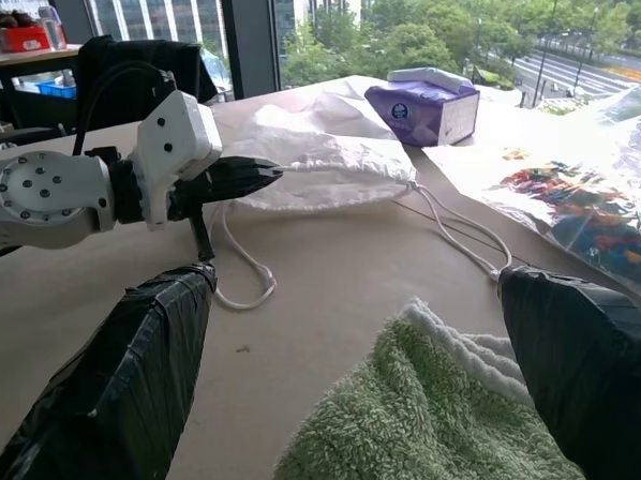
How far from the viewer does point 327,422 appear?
0.165 m

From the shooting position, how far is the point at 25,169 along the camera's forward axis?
10.14 inches

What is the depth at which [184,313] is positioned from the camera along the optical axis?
8.1cm

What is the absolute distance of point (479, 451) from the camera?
16.5 centimetres

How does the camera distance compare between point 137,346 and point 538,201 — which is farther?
point 538,201

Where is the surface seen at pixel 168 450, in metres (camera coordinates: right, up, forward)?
(-0.026, -0.036, 0.071)

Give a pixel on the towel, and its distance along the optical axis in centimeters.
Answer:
[436,423], 17.4 centimeters

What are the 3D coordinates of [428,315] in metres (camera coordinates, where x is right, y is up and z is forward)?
(0.052, -0.037, 0.206)

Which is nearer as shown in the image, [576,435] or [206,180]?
[576,435]

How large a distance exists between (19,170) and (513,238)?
350 millimetres

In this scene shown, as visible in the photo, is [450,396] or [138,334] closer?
[138,334]

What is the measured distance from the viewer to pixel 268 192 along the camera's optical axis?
1.231 feet

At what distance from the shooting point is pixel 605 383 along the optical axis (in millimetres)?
65

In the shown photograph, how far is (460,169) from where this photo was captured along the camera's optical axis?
1.315ft

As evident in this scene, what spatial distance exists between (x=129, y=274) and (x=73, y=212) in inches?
2.46

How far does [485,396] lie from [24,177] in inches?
11.29

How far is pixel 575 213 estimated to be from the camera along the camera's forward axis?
0.303 m

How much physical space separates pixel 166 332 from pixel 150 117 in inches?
9.46
